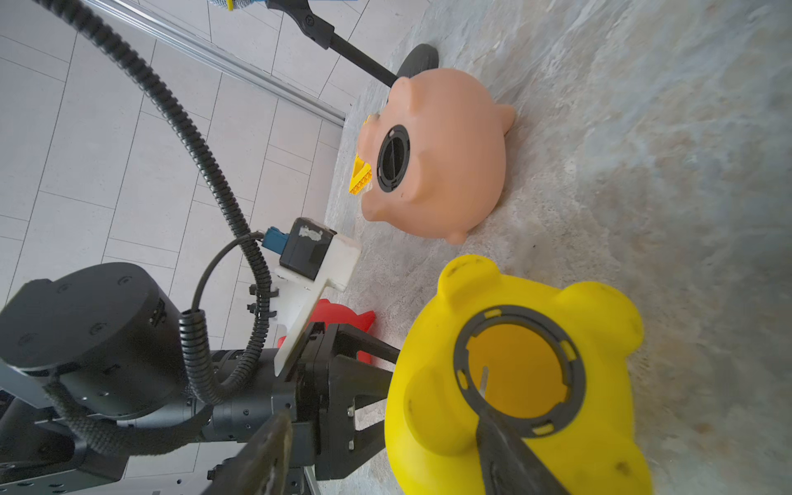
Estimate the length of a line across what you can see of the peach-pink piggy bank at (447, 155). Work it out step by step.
Actual size: about 11.7 cm
Endpoints: (359, 134), (504, 169)
Apparent size = sqrt((504 - 359)^2 + (169 - 134)^2) = 149 px
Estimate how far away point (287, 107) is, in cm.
78.4
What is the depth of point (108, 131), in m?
0.62
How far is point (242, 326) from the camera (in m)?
0.75
